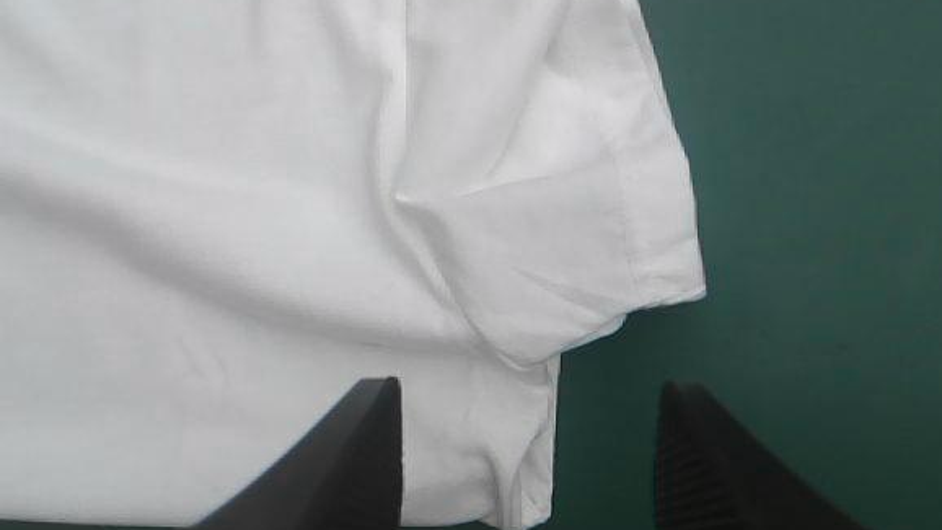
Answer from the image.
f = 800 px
> What lateral and vertical jog brings the TCP onto the line toward the T-shirt at pixel (338, 132)? Answer in centimeters.
left 6.4, up 0.6
